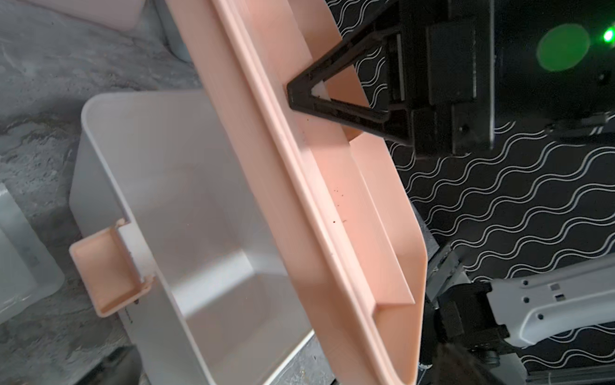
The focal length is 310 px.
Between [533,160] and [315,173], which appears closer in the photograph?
[315,173]

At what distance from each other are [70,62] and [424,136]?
0.398 m

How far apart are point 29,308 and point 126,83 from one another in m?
0.261

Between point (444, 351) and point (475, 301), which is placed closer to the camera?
point (444, 351)

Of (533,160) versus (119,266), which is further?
(533,160)

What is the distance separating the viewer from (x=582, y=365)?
60.8 centimetres

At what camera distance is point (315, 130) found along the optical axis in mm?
221

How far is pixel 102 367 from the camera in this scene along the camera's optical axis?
80 mm

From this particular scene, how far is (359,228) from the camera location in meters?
0.227

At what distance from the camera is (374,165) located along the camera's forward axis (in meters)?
0.288

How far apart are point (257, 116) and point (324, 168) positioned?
9.1cm

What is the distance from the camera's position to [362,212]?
22.6 centimetres

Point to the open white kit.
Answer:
(199, 195)

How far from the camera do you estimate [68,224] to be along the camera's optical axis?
275 millimetres

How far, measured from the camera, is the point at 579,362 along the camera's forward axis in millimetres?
609

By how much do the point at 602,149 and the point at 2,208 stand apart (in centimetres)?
78.2

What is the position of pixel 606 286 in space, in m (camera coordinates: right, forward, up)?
(0.304, 0.338, -0.089)

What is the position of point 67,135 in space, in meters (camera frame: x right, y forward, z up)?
(-0.247, 0.307, 0.054)
